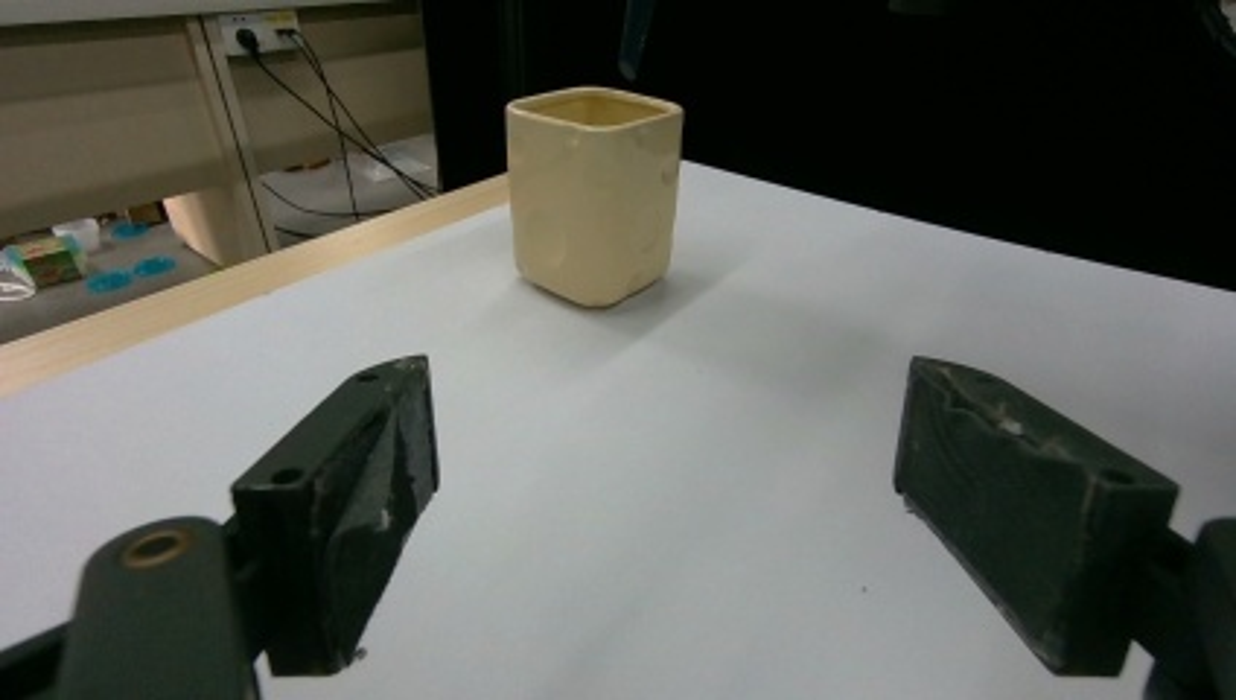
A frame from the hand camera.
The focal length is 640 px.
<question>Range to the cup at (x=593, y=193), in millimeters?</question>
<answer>343</answer>
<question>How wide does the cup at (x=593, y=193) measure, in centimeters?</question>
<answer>9.7</answer>
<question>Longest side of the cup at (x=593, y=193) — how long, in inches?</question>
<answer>5.4</answer>
